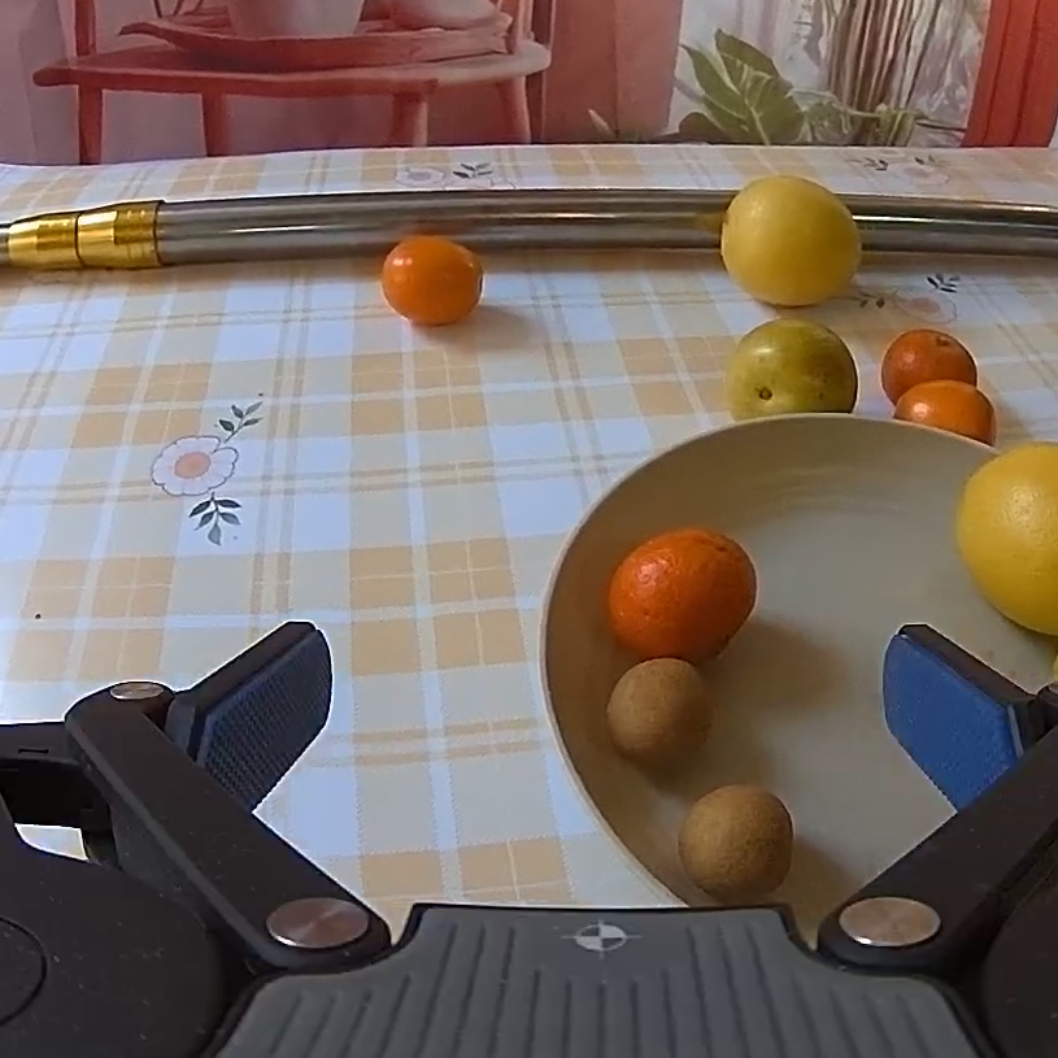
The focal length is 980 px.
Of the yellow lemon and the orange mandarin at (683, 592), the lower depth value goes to the orange mandarin.
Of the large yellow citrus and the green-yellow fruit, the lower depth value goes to the large yellow citrus.
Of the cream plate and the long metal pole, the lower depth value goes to the cream plate.
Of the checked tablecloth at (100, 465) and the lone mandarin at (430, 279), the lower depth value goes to the checked tablecloth.
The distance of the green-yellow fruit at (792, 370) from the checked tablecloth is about 0.241 m.
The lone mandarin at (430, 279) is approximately 0.041 m in width.
